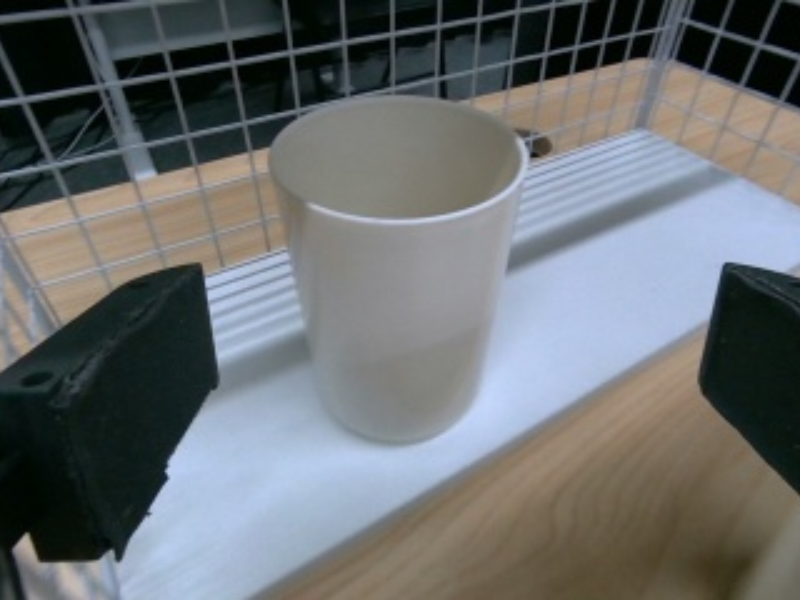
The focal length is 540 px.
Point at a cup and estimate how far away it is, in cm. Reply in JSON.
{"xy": [398, 168], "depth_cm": 18.9}
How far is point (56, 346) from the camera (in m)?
0.068
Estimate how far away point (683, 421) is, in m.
0.229
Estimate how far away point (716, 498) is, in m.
0.203
